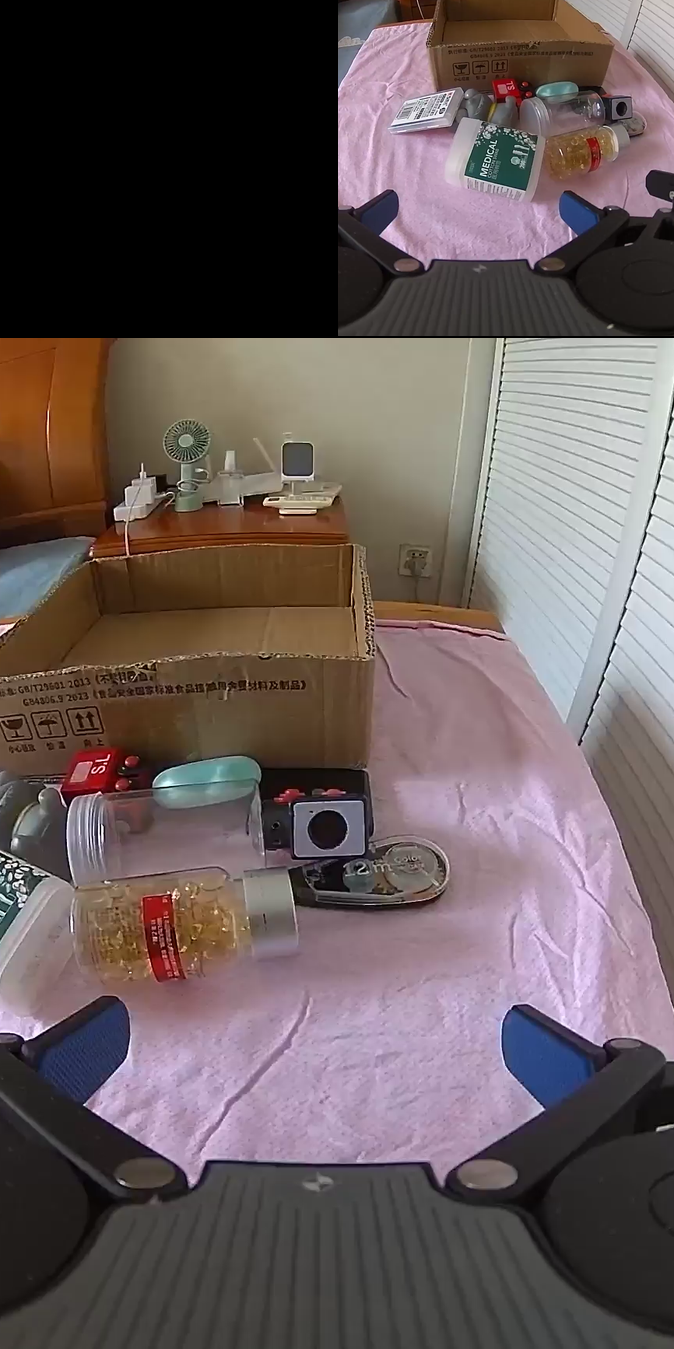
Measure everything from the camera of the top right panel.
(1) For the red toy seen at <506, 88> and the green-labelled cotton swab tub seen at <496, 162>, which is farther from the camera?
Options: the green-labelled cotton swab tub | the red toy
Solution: the red toy
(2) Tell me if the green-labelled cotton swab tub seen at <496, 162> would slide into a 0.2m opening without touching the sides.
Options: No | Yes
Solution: Yes
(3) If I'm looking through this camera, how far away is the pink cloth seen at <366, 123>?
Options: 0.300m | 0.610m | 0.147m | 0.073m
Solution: 0.300m
